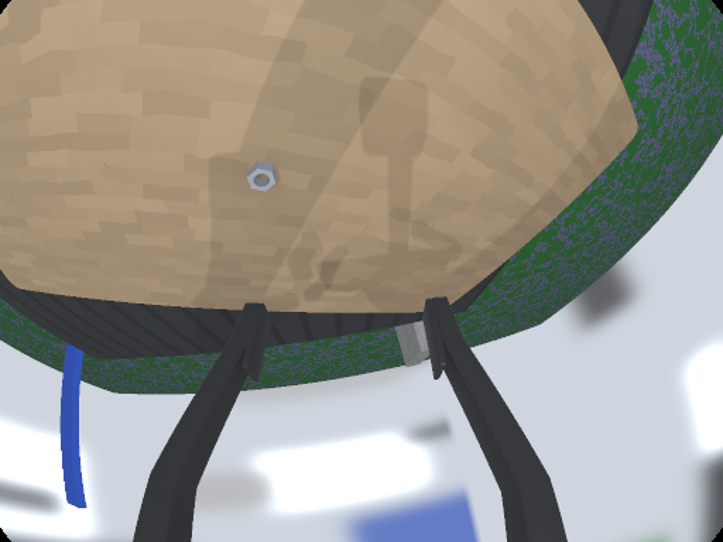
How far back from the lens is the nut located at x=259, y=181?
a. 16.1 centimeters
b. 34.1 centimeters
a
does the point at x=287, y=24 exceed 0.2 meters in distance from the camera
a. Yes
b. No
b
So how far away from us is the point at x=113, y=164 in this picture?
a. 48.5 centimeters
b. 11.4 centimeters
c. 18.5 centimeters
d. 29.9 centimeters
b
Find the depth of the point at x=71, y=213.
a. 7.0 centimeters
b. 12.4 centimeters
b
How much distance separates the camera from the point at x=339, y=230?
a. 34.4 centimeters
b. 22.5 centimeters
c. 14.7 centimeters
b
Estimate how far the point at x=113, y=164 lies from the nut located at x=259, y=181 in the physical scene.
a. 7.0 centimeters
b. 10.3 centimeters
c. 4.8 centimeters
b
